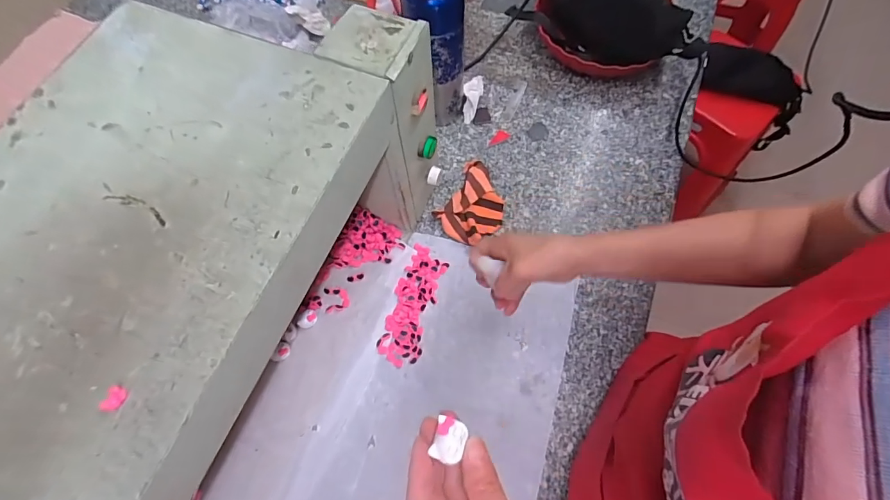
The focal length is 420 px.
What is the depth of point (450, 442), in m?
0.257
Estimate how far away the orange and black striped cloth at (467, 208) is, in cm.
63.6
